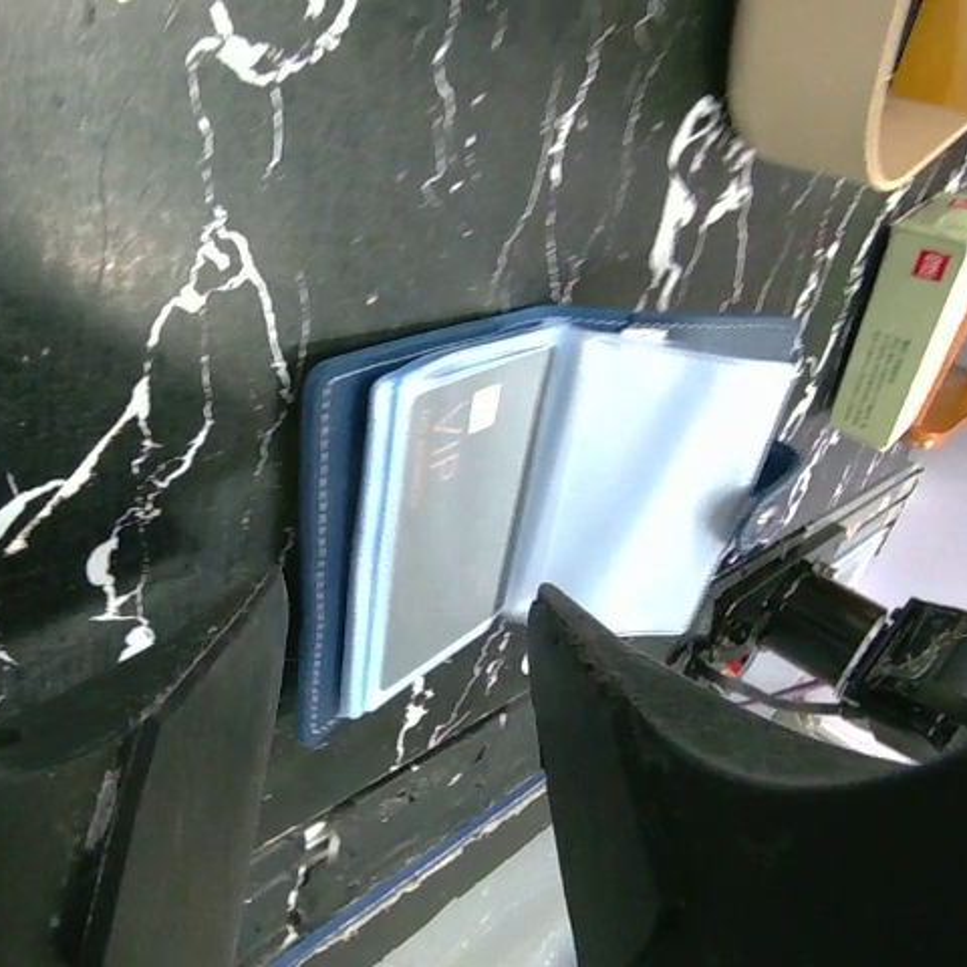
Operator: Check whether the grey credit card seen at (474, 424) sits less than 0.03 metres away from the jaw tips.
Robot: no
